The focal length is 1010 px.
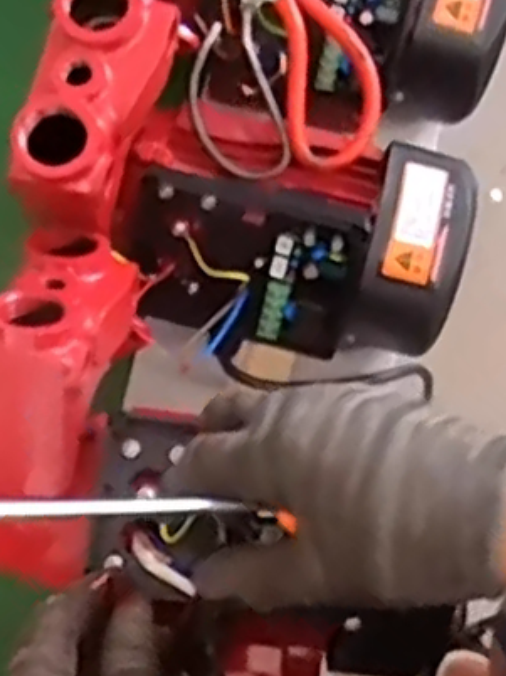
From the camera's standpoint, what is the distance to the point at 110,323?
532 mm

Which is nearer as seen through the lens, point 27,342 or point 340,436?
point 340,436

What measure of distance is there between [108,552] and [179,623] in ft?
0.174

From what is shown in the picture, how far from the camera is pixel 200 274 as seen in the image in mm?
567

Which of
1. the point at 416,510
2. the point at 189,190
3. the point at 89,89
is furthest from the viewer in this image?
the point at 189,190

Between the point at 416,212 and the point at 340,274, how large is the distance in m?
0.058

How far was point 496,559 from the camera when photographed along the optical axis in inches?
14.42

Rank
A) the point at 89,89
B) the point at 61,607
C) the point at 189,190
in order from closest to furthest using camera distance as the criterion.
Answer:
1. the point at 61,607
2. the point at 89,89
3. the point at 189,190

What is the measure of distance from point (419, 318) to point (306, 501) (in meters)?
0.217

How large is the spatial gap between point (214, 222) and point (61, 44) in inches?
5.12

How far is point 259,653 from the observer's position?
52.6 cm

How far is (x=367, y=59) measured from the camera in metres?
0.557

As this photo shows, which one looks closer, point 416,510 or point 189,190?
point 416,510

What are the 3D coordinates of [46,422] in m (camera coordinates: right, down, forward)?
(-0.094, 0.038, 0.454)

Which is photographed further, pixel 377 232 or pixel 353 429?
pixel 377 232

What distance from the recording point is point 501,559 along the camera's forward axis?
1.200ft

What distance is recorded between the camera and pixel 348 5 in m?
0.581

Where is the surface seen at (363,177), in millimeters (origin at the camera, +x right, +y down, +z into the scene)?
(62, -90, 567)

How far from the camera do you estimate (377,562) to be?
378mm

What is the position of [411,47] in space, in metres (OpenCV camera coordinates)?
(0.094, -0.173, 0.604)

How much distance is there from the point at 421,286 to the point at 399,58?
15.4 cm

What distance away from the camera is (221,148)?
567 mm

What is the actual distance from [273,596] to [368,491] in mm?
67
